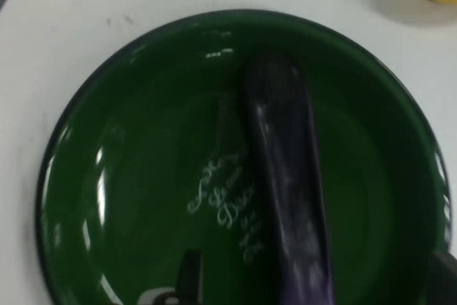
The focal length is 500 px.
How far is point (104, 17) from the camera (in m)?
0.329
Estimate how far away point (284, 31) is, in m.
0.299
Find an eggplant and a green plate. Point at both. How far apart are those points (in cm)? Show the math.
Eggplant: pixel (288, 222), depth ≈ 27.5 cm
Green plate: pixel (128, 222), depth ≈ 29.8 cm
Offset across the image ≈ 9.2 cm
Depth offset = 29.8 - 27.5 = 2.3 cm
Straight-line distance = sqrt(offset across the image^2 + depth offset^2) = sqrt(9.2^2 + 2.3^2) = 9.5 cm
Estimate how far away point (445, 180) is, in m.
0.288
